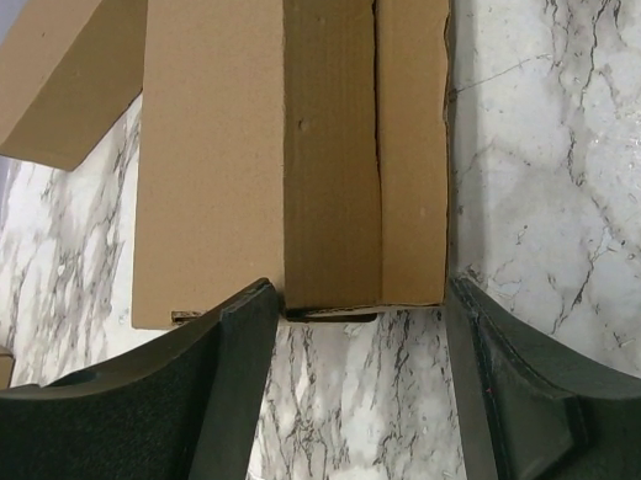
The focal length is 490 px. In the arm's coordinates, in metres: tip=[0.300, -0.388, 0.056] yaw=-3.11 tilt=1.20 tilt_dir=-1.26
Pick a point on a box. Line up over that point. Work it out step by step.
Box: at (68, 62)
Where the gripper would land: (407, 296)
Gap right in the image: about -0.217 m
Gap up in the image: about 0.154 m
Image right, in the arm's axes = (cos(yaw), sin(yaw)) = (cos(-3.11), sin(-3.11)) = (-1.000, -0.032)
Image up, in the arm's axes = (-sin(yaw), cos(yaw)) = (0.032, -1.000)
Move = gap right * image right + gap up * image up = -0.217 * (-1.000, -0.032) + 0.154 * (0.032, -1.000) = (0.222, -0.147) m
Target = tip + move = (0.300, -0.388) + (0.222, -0.147) = (0.522, -0.535) m
Distance to move = sqrt(0.222^2 + (-0.147)^2) = 0.266 m
Already lined up (within 0.02 m)? 0.266 >= 0.02, so no
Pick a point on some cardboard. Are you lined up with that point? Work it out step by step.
Cardboard: at (0, 361)
Where the gripper would land: (407, 296)
Gap right in the image: about -0.381 m
Gap up in the image: about -0.028 m
Image right, in the arm's axes = (cos(yaw), sin(yaw)) = (cos(-3.11), sin(-3.11)) = (-1.000, -0.032)
Image up, in the arm's axes = (-sin(yaw), cos(yaw)) = (0.032, -1.000)
Move = gap right * image right + gap up * image up = -0.381 * (-1.000, -0.032) + (-0.028) * (0.032, -1.000) = (0.380, 0.040) m
Target = tip + move = (0.300, -0.388) + (0.380, 0.040) = (0.680, -0.348) m
Distance to move = sqrt(0.380^2 + 0.040^2) = 0.382 m
Lined up (within 0.02 m)? 0.382 >= 0.02, so no
